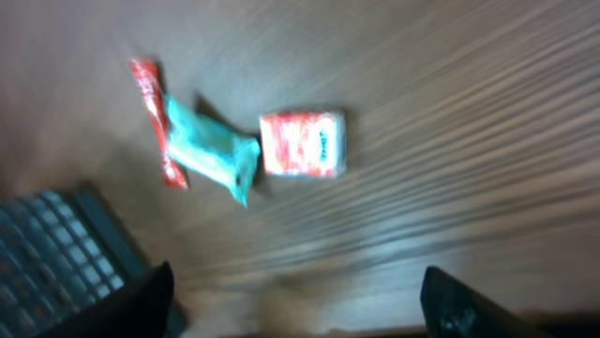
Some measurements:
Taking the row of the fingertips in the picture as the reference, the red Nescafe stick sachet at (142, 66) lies above it.
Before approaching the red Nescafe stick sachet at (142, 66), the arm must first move 17.8 centimetres to the left and 3.4 centimetres up.
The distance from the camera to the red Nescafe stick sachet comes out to 34.4 centimetres.
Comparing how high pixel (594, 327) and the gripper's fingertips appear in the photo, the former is lower.
